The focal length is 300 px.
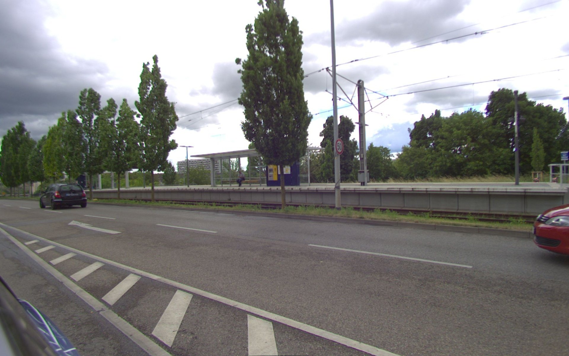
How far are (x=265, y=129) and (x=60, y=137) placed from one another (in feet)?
85.2

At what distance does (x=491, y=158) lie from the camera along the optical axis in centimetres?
3269

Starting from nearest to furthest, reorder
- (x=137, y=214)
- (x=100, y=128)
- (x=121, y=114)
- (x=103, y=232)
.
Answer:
(x=103, y=232) < (x=137, y=214) < (x=121, y=114) < (x=100, y=128)

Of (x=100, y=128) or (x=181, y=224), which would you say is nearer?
(x=181, y=224)

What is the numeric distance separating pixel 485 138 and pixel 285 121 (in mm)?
29158

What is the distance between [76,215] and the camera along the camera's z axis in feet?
47.8

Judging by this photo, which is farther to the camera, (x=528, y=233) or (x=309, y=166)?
(x=309, y=166)

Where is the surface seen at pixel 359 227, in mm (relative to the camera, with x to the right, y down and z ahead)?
(2353, 1466, 8774)

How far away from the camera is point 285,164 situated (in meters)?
12.6

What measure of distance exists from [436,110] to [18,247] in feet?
138

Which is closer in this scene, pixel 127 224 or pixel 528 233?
pixel 528 233

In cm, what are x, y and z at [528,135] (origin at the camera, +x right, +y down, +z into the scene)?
(2910, -473, 3466)

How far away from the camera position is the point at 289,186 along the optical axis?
2165 cm

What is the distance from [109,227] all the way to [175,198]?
1826cm

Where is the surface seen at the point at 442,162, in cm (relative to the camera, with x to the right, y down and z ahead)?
(1786, -160, 3258)

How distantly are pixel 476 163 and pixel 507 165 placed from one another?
259 cm

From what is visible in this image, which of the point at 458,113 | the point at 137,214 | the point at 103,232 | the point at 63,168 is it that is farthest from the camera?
the point at 458,113

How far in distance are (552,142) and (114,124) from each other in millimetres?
41454

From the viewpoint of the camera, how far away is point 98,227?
1030cm

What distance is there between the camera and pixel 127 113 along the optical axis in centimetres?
2363

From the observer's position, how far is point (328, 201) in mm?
17849

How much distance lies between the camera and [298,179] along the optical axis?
22033mm

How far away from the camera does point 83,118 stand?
26.9 metres
